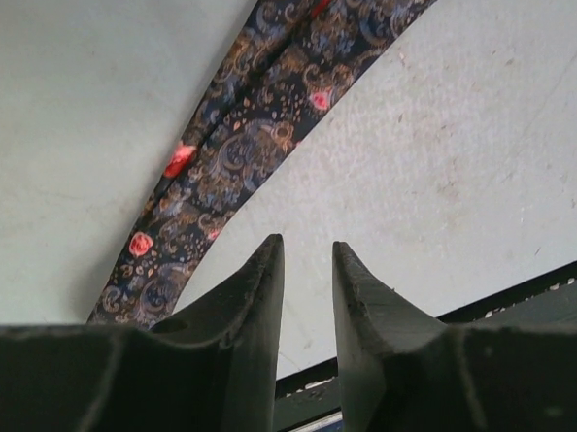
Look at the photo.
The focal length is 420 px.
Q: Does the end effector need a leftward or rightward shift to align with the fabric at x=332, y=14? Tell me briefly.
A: Relative to my fingers, the fabric at x=332, y=14 is on my right.
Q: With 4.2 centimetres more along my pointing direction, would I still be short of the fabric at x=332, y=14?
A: Yes.
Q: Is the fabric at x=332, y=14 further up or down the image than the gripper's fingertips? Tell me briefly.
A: In the image, the fabric at x=332, y=14 appears further up.
